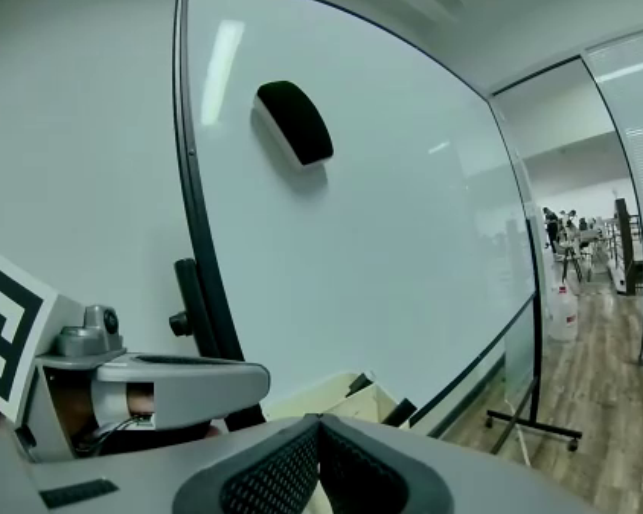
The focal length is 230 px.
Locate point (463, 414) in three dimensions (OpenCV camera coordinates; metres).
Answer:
(1.023, 1.061, 1.231)

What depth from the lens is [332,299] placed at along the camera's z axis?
13.59 inches

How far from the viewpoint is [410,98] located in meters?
0.542

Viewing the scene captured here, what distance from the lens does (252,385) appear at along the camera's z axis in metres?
0.115

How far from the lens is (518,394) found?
3.919 ft

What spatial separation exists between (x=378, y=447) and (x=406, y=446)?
0.038ft

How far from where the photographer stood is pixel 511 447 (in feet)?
2.615

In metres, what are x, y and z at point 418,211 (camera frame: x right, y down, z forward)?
(0.197, -0.097, 0.458)

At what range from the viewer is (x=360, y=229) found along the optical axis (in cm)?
37.0

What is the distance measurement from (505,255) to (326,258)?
749 millimetres

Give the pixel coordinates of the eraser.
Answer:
(291, 122)

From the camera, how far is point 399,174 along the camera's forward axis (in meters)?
0.447

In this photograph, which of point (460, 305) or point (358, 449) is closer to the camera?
point (358, 449)

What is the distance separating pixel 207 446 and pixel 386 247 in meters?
0.375

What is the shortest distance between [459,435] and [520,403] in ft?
1.743

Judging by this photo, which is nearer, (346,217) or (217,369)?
(217,369)

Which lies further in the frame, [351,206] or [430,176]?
[430,176]

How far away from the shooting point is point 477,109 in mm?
860
